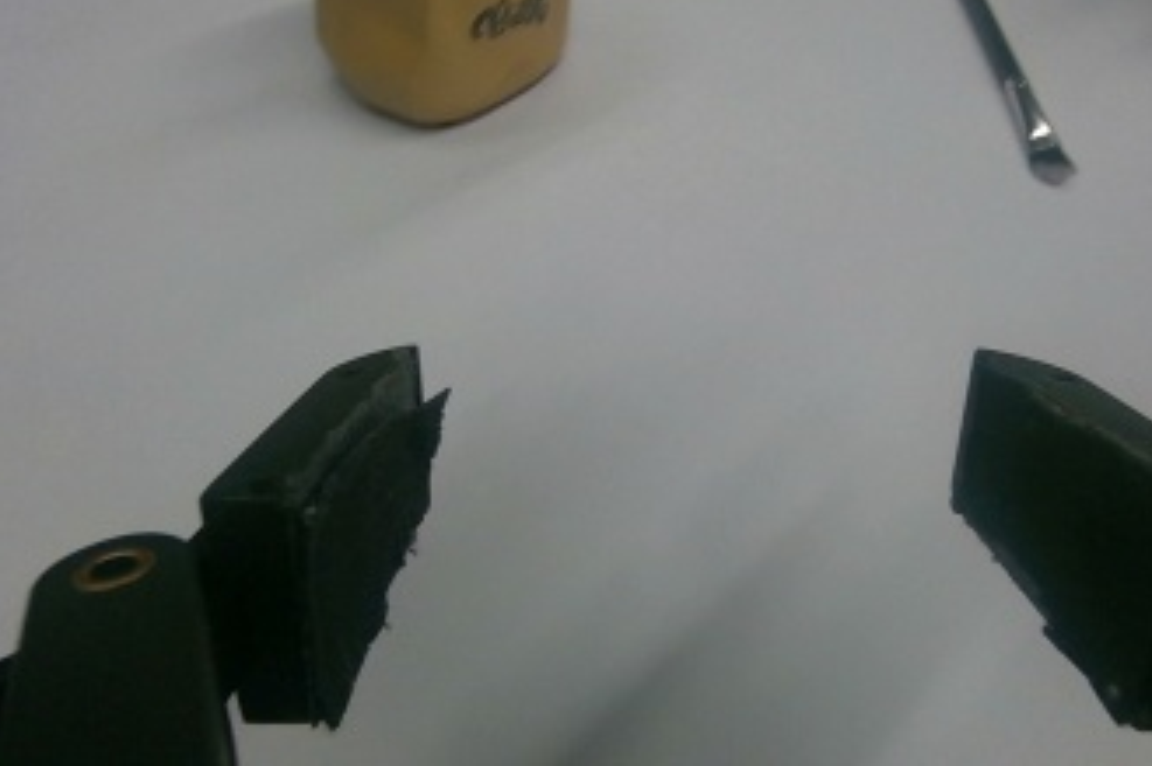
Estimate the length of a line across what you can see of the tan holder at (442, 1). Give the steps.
True span: about 7.8 cm
Edge pixels: (320, 26), (565, 26)
Apparent span = 565 - 320 = 245 px
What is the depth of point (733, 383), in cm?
19.8
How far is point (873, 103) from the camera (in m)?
0.28
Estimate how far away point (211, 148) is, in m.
0.24
